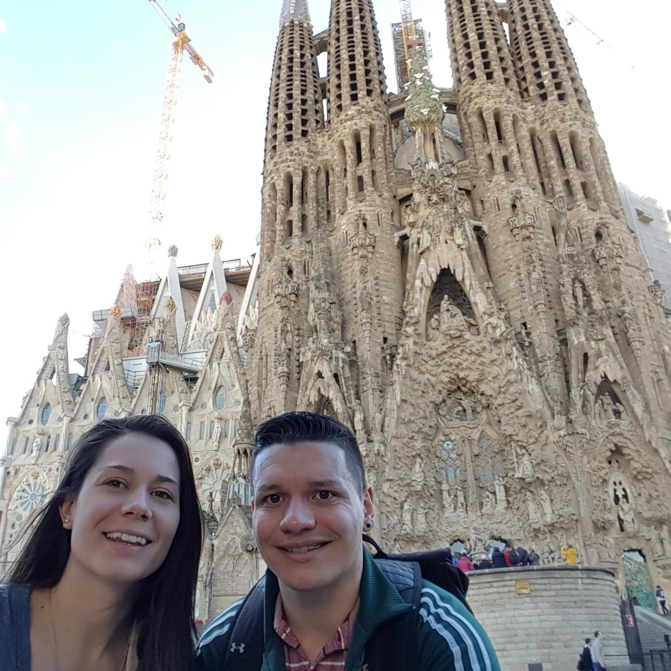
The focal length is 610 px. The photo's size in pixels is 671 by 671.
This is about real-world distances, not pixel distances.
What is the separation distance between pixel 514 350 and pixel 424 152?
9958mm

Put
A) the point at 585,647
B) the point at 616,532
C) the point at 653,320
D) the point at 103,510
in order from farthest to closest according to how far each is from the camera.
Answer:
the point at 653,320 > the point at 616,532 > the point at 585,647 > the point at 103,510

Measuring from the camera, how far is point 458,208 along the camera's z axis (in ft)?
75.9

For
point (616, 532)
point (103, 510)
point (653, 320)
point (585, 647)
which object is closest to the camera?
point (103, 510)

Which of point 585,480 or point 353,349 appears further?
point 353,349

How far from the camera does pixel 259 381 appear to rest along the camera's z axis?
23.1m

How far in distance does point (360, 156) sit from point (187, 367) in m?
15.2

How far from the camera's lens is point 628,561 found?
17663 mm

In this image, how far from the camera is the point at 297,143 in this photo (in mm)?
27752

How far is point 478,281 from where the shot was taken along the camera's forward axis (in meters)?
21.6

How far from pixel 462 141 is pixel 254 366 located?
555 inches

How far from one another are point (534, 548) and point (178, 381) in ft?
69.6

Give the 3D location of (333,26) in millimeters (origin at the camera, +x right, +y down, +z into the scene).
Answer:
(-83, -15894, 31583)

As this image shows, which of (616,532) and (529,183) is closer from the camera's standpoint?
(616,532)

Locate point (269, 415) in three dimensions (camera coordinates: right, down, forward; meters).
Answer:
(-2.36, 2.86, 21.93)

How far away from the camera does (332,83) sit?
29472 millimetres

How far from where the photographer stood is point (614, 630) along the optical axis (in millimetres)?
13042

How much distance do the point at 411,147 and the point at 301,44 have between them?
26.1 feet

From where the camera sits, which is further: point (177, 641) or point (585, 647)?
point (585, 647)

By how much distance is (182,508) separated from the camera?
8.12ft

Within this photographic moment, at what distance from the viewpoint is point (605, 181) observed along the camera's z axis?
2438cm

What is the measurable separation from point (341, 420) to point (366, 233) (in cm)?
807

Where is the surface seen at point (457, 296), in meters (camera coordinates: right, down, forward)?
(4.64, -1.48, 23.11)
